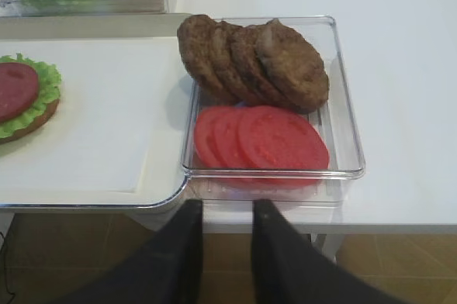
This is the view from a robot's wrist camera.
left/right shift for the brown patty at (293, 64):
Right by 0.061 meters
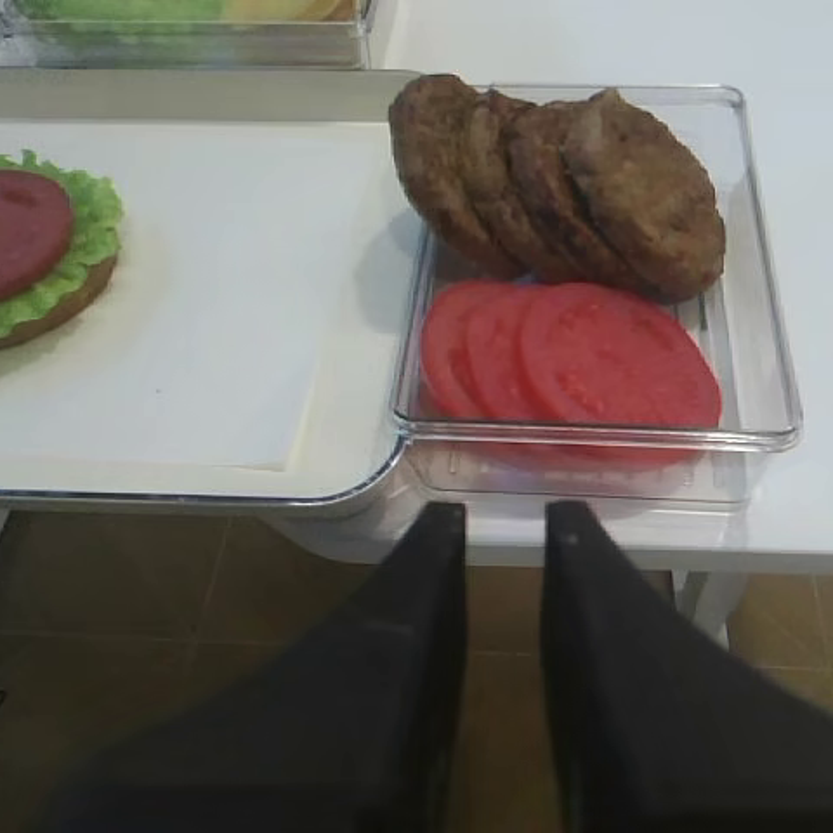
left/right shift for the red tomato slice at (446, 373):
Left by 0.020 meters
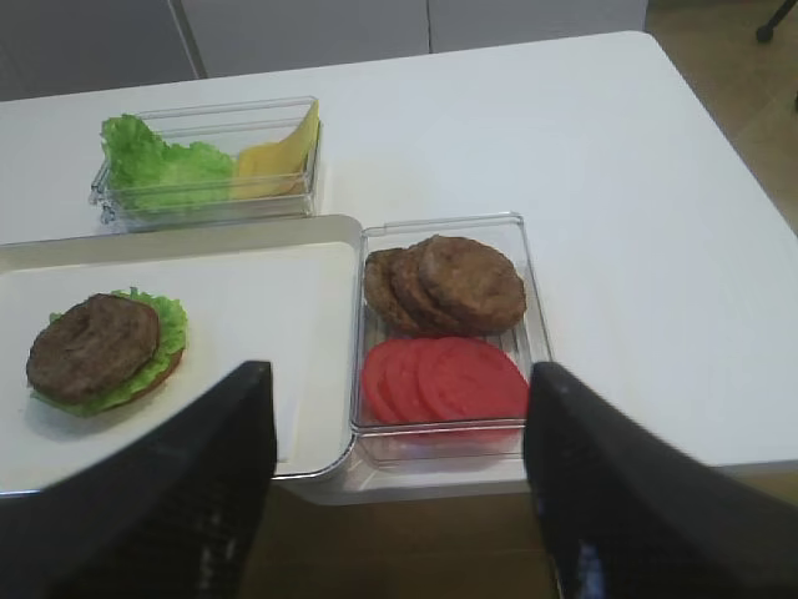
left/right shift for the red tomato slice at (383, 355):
Left by 0.011 meters
